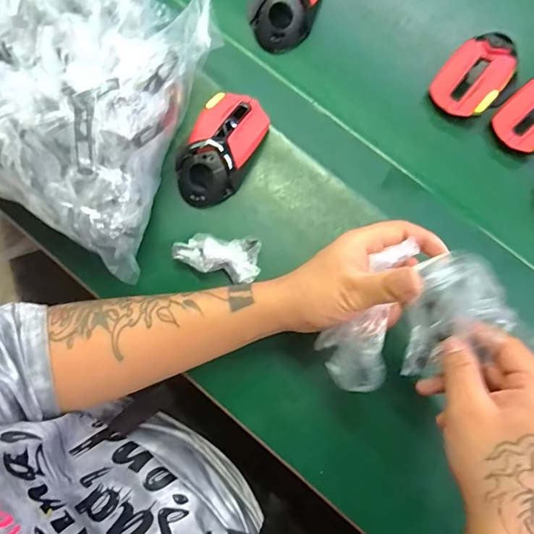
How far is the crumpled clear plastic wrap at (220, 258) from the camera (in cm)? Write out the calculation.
Opposite edges: (172, 254), (257, 262)
True size ≈ 8.6 cm
Size in the image = √((257 - 172)² + (262 - 254)²) = 85 px
Focal length ≈ 420 px
Distance = focal length × true size / size in the image = 420 × 8.6 / 85 = 42.5 cm
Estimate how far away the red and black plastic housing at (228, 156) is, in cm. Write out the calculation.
Opposite edges: (247, 95), (191, 206)
True size ≈ 12.7 cm
Size in the image = √((247 - 191)² + (206 - 95)²) = 124 px
Distance = focal length × true size / size in the image = 420 × 12.7 / 124 = 43.0 cm
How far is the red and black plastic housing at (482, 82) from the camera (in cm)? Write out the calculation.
Opposite edges: (506, 36), (445, 113)
True size ≈ 10.6 cm
Size in the image = √((506 - 445)² + (113 - 36)²) = 98 px
Distance = focal length × true size / size in the image = 420 × 10.6 / 98 = 45.4 cm
